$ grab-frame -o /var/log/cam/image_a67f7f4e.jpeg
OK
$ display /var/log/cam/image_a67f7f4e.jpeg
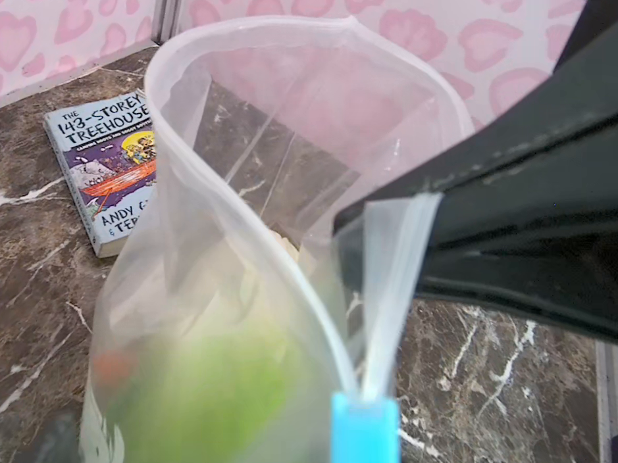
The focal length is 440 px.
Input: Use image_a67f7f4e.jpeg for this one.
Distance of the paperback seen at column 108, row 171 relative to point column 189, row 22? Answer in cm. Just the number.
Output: 39.9
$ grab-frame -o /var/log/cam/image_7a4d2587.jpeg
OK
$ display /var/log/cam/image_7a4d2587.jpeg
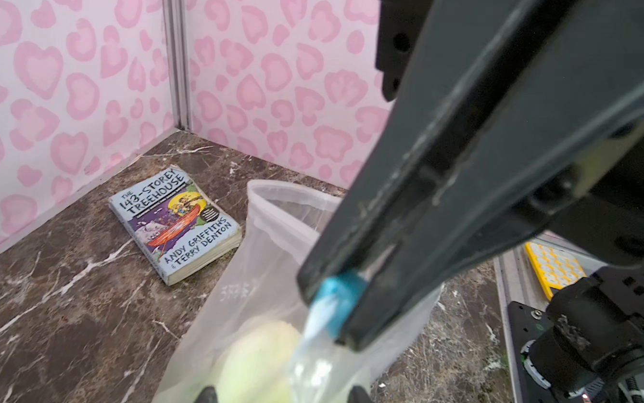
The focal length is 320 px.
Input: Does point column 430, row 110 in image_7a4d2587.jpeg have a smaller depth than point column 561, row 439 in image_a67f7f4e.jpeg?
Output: Yes
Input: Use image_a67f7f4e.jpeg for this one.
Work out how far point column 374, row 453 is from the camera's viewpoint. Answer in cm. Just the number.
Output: 7.0
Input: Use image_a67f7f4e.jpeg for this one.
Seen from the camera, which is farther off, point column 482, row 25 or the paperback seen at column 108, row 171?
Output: point column 482, row 25
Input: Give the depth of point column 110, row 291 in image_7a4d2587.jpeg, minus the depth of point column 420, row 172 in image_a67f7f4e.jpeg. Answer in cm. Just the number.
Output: 30.5
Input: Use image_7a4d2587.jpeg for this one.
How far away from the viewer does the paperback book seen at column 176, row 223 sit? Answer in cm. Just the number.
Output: 48.2
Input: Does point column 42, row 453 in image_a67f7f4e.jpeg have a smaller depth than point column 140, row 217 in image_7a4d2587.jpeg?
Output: Yes
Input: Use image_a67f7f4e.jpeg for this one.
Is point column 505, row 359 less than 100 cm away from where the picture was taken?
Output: Yes
